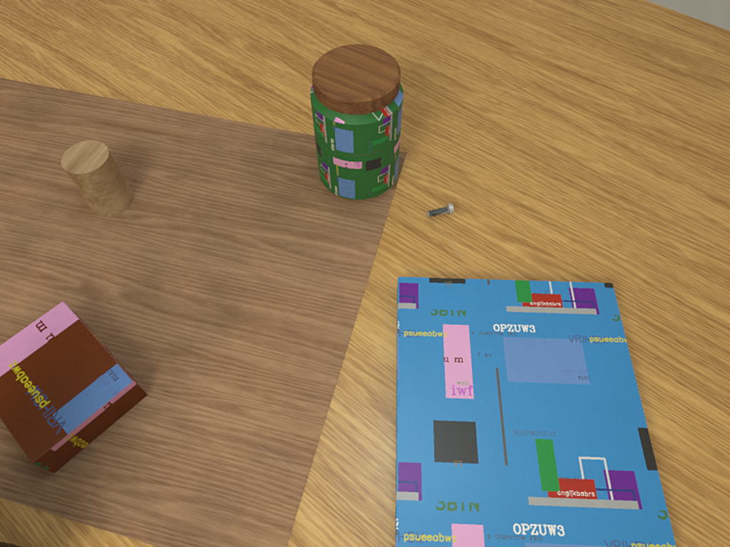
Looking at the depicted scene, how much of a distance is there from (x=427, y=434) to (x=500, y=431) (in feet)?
0.154

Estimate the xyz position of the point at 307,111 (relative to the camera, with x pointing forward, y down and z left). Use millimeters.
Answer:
(532, -161, 57)

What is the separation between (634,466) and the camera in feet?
1.097

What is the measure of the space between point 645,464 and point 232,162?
1.326 feet

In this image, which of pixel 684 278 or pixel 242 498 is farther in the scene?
pixel 684 278

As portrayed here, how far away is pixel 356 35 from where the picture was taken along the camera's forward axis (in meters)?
0.596

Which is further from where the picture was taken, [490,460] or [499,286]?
[499,286]

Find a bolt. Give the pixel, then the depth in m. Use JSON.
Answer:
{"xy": [441, 211], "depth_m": 0.455}

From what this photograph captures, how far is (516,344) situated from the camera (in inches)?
14.93

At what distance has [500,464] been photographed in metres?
0.336

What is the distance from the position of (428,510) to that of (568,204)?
28.4 cm

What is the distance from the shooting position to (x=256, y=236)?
0.449 metres

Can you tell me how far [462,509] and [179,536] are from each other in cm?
17.3

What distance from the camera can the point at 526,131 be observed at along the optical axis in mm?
515

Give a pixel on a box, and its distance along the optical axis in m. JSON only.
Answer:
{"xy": [61, 388], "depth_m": 0.349}

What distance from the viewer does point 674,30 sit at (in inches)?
23.54

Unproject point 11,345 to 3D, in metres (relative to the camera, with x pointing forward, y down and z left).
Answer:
(0.366, 0.049, 0.241)

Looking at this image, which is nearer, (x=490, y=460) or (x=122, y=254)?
(x=490, y=460)

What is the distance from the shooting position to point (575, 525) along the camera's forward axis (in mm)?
317
